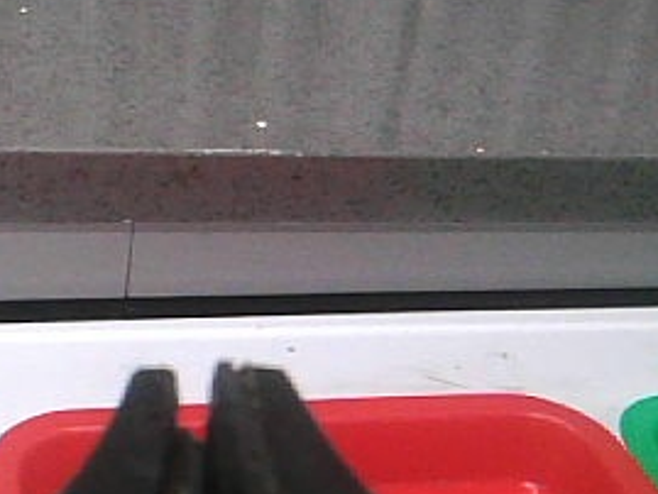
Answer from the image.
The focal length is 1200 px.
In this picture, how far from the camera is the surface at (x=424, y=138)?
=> About 24.1 inches.
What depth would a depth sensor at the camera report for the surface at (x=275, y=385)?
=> About 4.6 inches.
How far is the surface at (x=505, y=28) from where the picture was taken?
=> About 31.1 inches.
